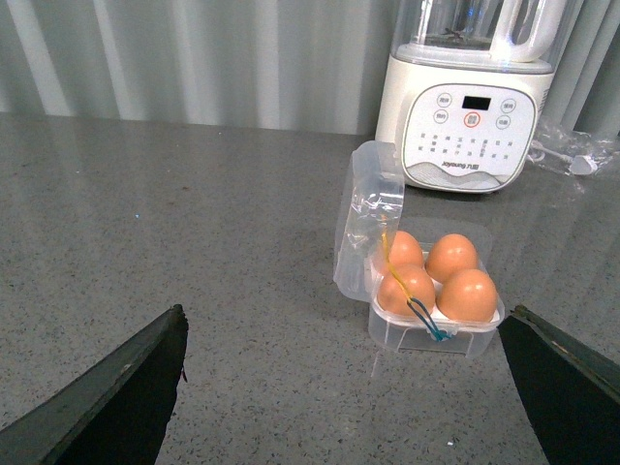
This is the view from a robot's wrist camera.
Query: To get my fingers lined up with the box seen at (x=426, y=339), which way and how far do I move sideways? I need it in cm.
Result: right: 7.9
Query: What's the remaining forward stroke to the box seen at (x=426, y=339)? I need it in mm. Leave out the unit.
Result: 134
